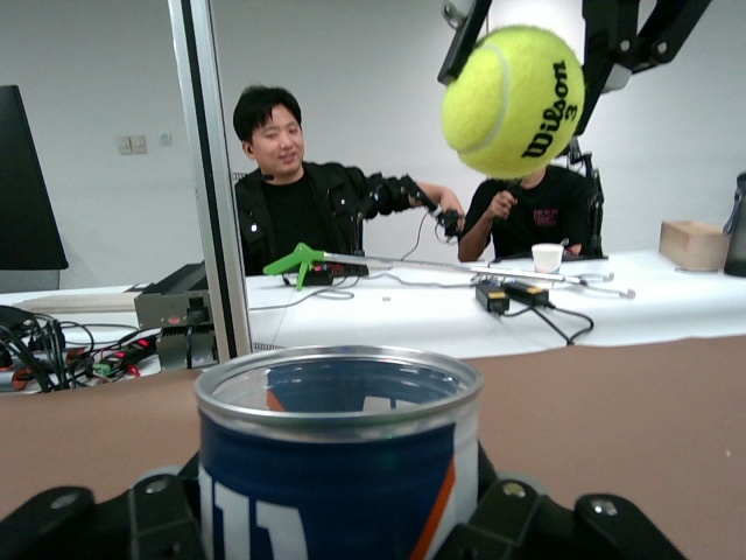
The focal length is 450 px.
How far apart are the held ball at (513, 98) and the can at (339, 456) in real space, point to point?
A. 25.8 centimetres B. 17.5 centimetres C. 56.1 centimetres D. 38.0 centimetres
A.

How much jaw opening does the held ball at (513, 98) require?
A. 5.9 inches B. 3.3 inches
B.

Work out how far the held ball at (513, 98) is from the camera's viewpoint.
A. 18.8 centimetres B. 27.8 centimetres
B.

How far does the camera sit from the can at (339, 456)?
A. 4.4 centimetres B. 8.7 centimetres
B.

